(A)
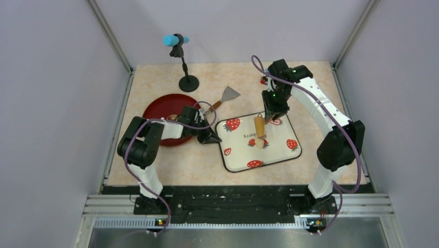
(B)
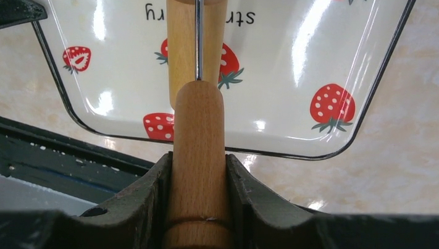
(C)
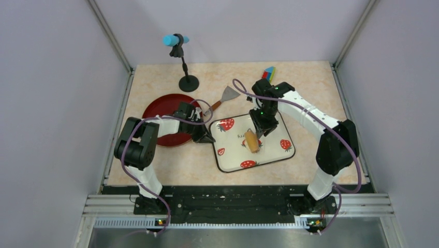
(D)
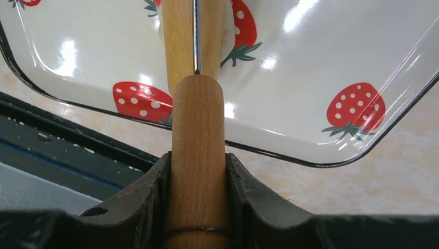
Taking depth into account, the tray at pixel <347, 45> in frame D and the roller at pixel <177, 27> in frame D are 13.0cm apart.
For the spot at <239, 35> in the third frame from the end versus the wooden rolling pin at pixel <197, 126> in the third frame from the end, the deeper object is the spot at <239, 35> in the third frame from the end.
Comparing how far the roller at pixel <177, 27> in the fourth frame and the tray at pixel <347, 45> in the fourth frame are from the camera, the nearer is the roller.
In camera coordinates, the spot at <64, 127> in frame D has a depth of 32.7cm.
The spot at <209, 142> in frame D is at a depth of 12.4cm.
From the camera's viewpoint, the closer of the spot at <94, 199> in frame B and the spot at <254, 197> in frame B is the spot at <254, 197> in frame B.
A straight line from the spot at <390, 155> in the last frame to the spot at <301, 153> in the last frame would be 8.8cm long.
